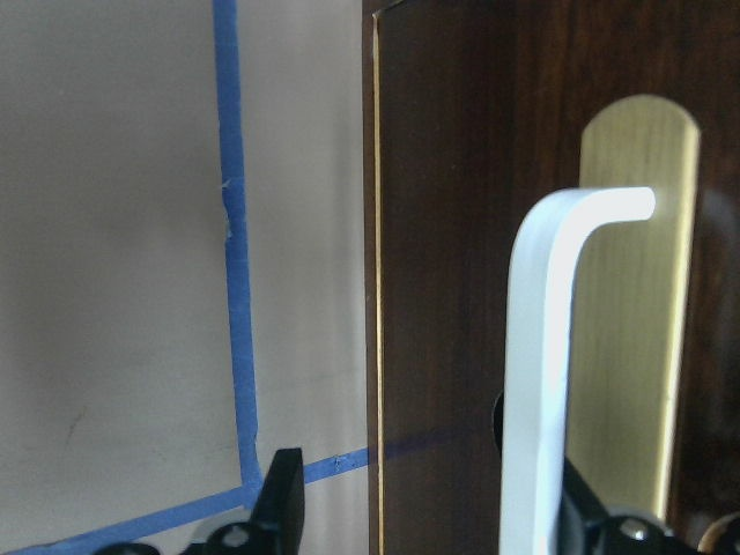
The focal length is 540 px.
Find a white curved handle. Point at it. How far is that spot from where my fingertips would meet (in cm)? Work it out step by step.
Where the fingertips would meet: at (414, 471), depth ≈ 16.0 cm
White curved handle: at (556, 228), depth ≈ 11.7 cm
Forward = object depth − fingertip depth = 11.7 − 16.0 = -4.3 cm
Right of the fingertips ≈ 2.8 cm
Down from the fingertips ≈ -6.9 cm
Straight-line distance = √(forward² + right² + down²) = √((-4.3)² + 2.8² + (-6.9)²) = 8.6 cm
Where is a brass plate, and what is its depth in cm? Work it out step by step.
Location: (641, 141)
Edges: (616, 505), (643, 95)
Apparent size = √((643 − 616)² + (505 − 95)²) = 411 px
True size ≈ 10.5 cm
Depth = focal length × true size ÷ apparent size = 540 × 10.5 ÷ 411 = 13.8 cm
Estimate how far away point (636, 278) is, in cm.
13.1
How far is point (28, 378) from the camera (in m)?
0.205
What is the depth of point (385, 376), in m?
0.263
